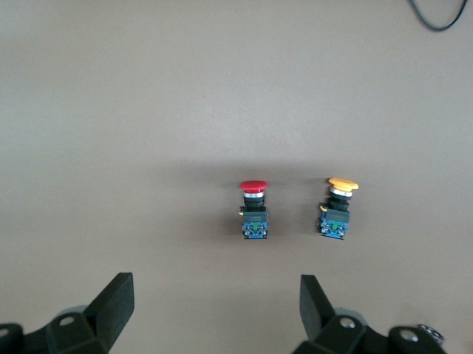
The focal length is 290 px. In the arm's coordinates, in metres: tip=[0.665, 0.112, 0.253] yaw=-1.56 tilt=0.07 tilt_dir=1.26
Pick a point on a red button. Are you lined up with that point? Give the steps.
Red button: at (248, 186)
Going straight down, the gripper lands at: (241, 202)
Gap right in the image: about 0.011 m
Gap up in the image: about 0.028 m
Image right, in the arm's axes = (cos(yaw), sin(yaw)) = (cos(-1.56), sin(-1.56)) = (0.011, -1.000)
Image up, in the arm's axes = (-sin(yaw), cos(yaw)) = (1.000, 0.011)
Move = gap right * image right + gap up * image up = 0.011 * (0.011, -1.000) + 0.028 * (1.000, 0.011) = (0.028, -0.011) m
New position = tip + move = (0.665, 0.112) + (0.028, -0.011) = (0.693, 0.101) m
Length of the move = sqrt(0.028^2 + (-0.011)^2) = 0.030 m
Lined up (within 0.02 m)? 0.030 >= 0.02, so no
